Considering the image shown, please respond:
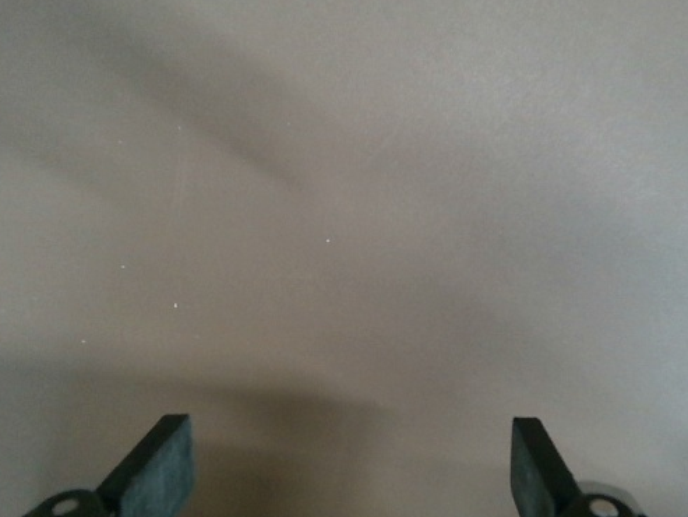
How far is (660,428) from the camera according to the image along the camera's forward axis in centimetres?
39.5

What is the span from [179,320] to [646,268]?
289 millimetres

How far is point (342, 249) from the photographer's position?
1.015 feet

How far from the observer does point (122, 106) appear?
10.52 inches

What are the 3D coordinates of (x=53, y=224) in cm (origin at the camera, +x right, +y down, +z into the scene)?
(-15.1, -1.8, 29.3)

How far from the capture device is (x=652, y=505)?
0.44 metres

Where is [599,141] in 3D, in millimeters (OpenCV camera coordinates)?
(142, -65, 287)

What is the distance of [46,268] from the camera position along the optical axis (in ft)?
1.00

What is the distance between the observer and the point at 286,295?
0.32 metres

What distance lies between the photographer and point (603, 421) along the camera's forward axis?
1.270ft

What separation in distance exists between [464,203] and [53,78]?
21.4cm

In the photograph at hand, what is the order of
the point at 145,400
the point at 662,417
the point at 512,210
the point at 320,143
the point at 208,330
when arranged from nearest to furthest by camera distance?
the point at 320,143, the point at 512,210, the point at 208,330, the point at 145,400, the point at 662,417

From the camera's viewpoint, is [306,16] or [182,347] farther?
[182,347]

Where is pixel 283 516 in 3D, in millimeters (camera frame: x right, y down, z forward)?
(-44, 191, 410)

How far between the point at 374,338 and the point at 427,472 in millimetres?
130

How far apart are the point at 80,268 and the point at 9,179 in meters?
0.06

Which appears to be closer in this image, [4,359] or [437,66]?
[437,66]

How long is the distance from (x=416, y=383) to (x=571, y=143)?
0.18m

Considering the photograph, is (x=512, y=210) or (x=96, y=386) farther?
(x=96, y=386)

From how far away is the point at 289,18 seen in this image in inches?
9.91

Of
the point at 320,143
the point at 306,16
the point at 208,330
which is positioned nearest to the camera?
the point at 306,16

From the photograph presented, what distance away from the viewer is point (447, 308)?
332mm

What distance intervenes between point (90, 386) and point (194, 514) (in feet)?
0.43
